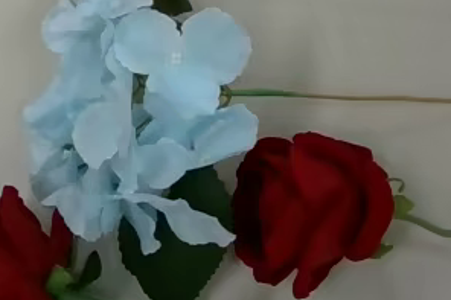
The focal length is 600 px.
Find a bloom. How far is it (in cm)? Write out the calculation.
Location: (311, 206)
Edge pixels: (313, 133), (313, 288)
Span in the image = 288 - 133 = 155 px
Actual span: about 8.1 cm
Depth = focal length * actual span / span in the image = 600 * 8.1 / 155 = 31.4 cm
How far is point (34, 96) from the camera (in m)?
0.383
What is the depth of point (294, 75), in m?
0.378
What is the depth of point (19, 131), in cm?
37.5
